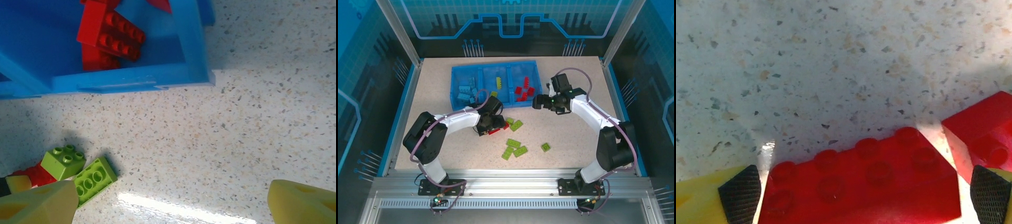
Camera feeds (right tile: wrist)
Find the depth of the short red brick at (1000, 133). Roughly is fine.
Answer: 10 cm
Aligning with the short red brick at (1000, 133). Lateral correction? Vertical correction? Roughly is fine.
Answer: 5 cm right, 1 cm up
